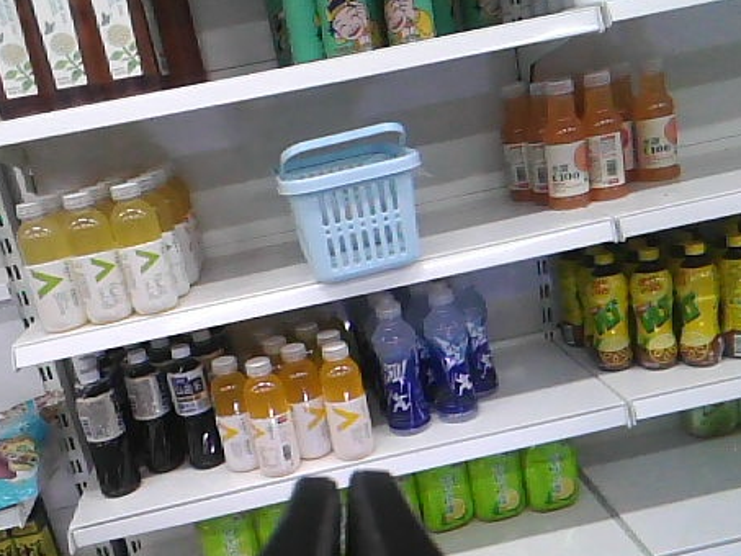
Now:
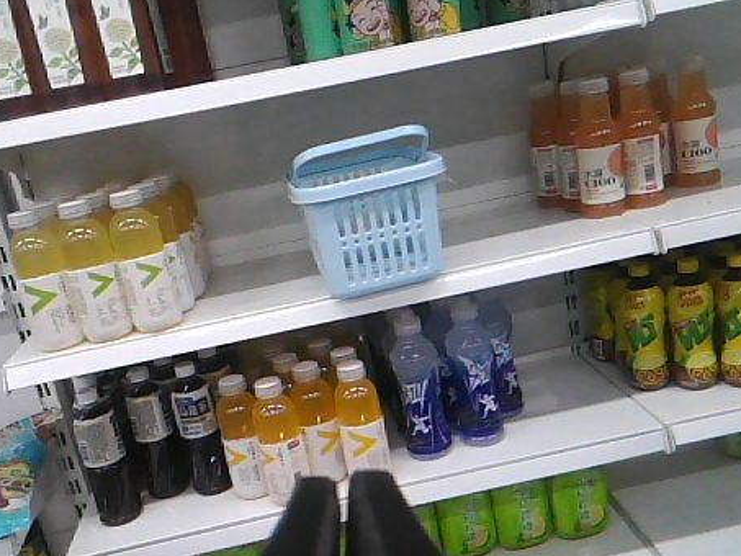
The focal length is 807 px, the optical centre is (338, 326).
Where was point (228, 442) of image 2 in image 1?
[221, 418]
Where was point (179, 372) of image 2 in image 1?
[175, 353]
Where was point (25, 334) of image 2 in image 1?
[28, 321]
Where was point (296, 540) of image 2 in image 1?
on the gripper
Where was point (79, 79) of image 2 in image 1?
[82, 80]
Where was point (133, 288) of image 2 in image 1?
[132, 274]
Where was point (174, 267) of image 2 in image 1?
[170, 254]
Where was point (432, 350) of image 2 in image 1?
[411, 333]
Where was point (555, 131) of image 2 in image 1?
[525, 129]
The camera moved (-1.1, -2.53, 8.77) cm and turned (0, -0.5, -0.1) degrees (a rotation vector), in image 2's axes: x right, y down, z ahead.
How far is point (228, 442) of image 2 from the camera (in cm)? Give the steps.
In image 1: (221, 418)
Lens distortion: small
Corrected for the turn = (221, 418) rotated by (0, 0.5, 0.1) degrees = (228, 418)
Disparity in y = 418 - 442 = -24 px
Pixels from centre = 418 - 326 = 92 px
Depth = (focal length * move down - pixels from centre * move ahead) / disparity = (807 * (-2.53) - 92 * 8.77) / (-24) = (-2041.71 - 806.84) / (-24) = -2848.55 / (-24) = 118.7 cm
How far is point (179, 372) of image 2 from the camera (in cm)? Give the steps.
In image 1: (175, 353)
Lens distortion: small
Corrected for the turn = (175, 353) rotated by (0, 0.5, 0.1) degrees = (182, 353)
Disparity in y = 353 - 372 = -19 px
Pixels from centre = 353 - 326 = 27 px
Depth = (focal length * move down - pixels from centre * move ahead) / disparity = (807 * (-2.53) - 27 * 8.77) / (-19) = (-2041.71 - 236.79) / (-19) = -2278.5 / (-19) = 119.9 cm
